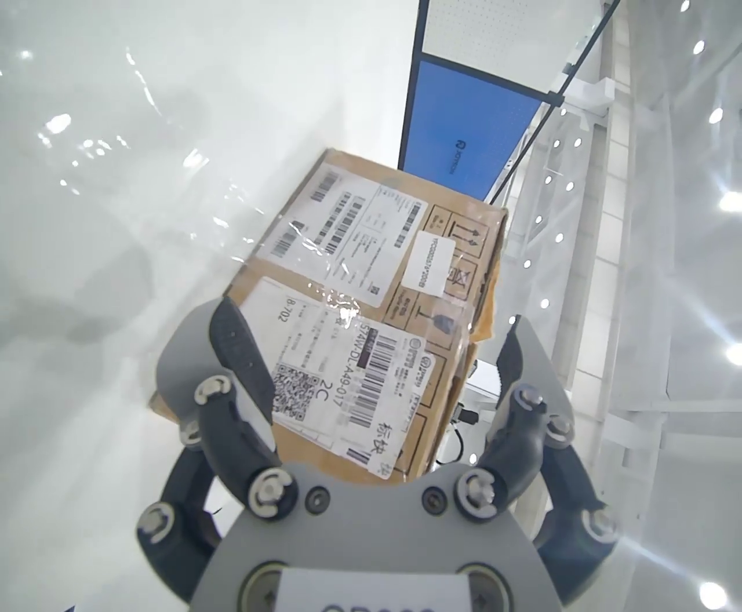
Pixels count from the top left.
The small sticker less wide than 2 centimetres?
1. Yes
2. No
2

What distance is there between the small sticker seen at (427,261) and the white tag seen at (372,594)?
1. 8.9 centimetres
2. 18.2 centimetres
2

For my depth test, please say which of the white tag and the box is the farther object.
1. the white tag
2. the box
2

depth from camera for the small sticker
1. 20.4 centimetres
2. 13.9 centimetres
1

